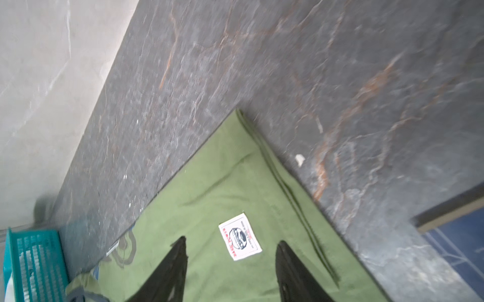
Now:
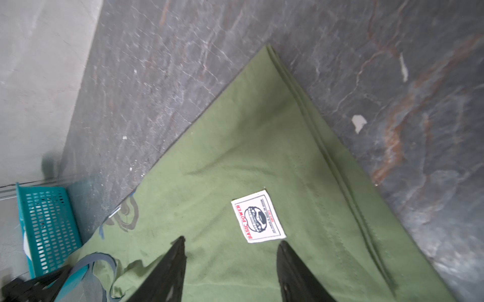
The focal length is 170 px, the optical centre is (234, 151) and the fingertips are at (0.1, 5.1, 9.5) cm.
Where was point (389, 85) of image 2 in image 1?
[313, 135]
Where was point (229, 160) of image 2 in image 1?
[214, 191]
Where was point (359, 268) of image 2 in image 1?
[313, 267]
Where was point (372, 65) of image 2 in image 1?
[302, 122]
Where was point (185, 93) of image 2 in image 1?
[179, 139]
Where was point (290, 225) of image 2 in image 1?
[264, 240]
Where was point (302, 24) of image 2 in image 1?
[258, 95]
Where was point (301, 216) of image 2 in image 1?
[271, 231]
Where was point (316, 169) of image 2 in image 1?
[275, 194]
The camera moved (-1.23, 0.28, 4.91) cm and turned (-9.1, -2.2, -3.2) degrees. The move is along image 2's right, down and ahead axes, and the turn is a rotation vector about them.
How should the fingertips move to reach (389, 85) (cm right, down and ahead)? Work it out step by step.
In image 1: (313, 135)
Lens distortion: small
With the camera's turn undone = (313, 135) rotated by (9.1, 2.2, 3.2) degrees = (325, 111)
Disparity in x = 325 - 389 = -64 px
Pixels from centre = 325 - 234 = 91 px
Depth = (focal length * move right - pixels from centre * move ahead) / disparity = (170 * (-1.23) - 91 * 4.91) / (-64) = (-209.1 - 446.81) / (-64) = -655.91 / (-64) = 10.2 cm
Right of the camera ~ 9.4 cm
Down from the camera ~ -3.7 cm
From the fingertips = (right, down, depth) - fingertips = (9.4, -3.7, 10.2) - (0.1, 5.1, 9.5) = (9.3, -8.8, 0.7) cm
Would the fingertips close on that exact spot? no
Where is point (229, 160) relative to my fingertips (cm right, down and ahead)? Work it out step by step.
In image 1: (214, 191)
Lens distortion: small
With the camera's turn undone = (214, 191) rotated by (9.1, 2.2, 3.2) degrees = (220, 162)
Disparity in x = 220 - 229 = -9 px, too small to triangulate
Estimated depth ~ 17.1 cm
Right of the camera = (x - centre x) * depth / focal length = (229 - 234) * 17.1 / 170 = -0.5 cm
Down from the camera = (y - centre y) * depth / focal length = (160 - 151) * 17.1 / 170 = 0.9 cm
From the fingertips = (right, down, depth) - fingertips = (-0.5, 0.9, 17.1) - (0.1, 5.1, 9.5) = (-0.6, -4.2, 7.6) cm
Would the fingertips close on that exact spot? no
